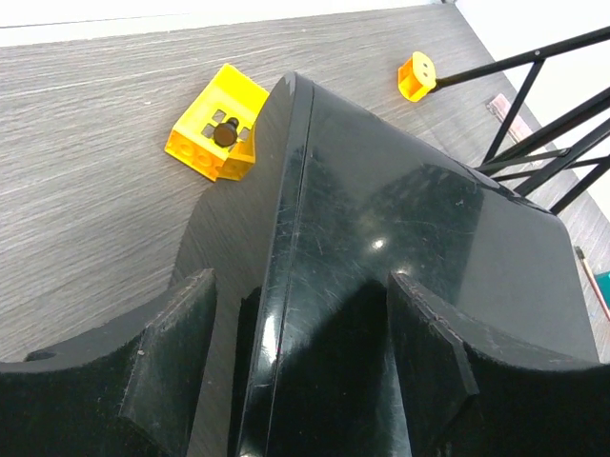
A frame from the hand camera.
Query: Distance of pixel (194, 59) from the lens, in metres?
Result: 0.398 m
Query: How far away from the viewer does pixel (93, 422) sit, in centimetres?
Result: 6.4 cm
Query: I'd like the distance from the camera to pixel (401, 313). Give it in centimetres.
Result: 12.4 cm
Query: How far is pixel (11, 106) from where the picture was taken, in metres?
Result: 0.293 m
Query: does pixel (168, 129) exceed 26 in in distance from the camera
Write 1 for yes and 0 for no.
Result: 0
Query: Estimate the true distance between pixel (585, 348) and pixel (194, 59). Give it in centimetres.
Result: 38.6 cm
